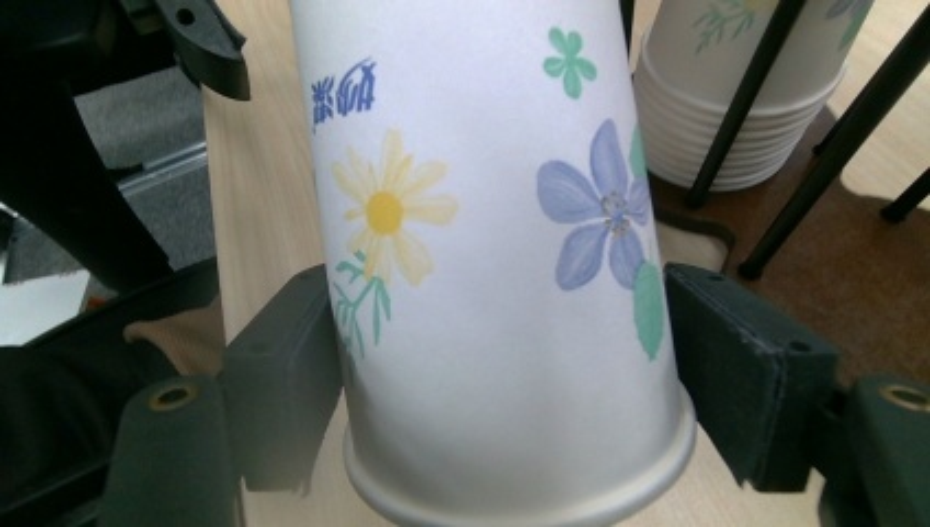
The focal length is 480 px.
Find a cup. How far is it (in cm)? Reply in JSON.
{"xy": [520, 411], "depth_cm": 5.7}
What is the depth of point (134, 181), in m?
1.345
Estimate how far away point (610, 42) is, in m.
0.062
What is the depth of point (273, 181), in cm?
26.2
